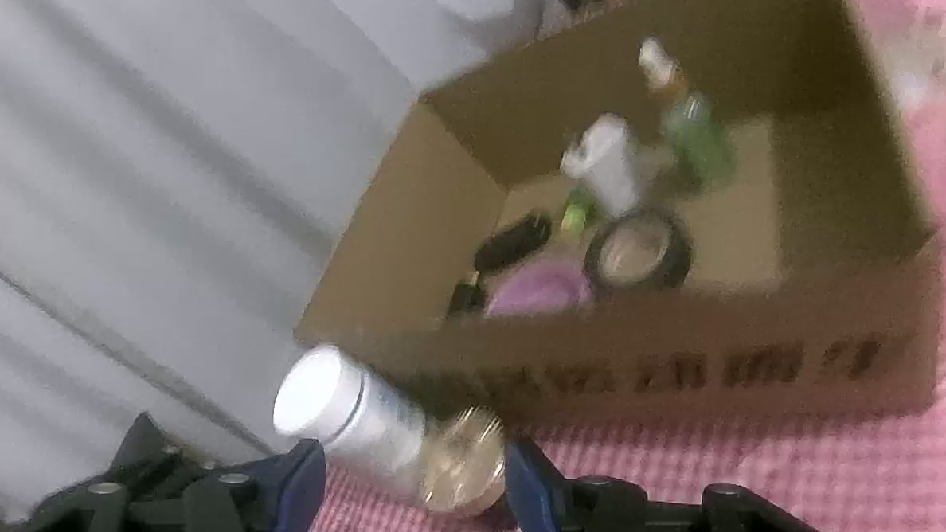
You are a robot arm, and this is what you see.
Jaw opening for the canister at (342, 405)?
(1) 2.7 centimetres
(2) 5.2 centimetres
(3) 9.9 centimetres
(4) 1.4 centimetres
2
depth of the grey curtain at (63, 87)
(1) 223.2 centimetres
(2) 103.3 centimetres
2
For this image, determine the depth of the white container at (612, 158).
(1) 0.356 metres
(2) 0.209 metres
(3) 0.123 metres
1
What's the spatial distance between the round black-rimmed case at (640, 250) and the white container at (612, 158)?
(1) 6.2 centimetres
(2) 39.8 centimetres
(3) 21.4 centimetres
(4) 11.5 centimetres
1
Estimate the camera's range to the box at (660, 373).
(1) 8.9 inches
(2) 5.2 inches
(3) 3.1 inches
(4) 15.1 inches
1
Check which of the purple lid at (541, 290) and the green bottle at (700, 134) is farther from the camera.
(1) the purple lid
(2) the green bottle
1
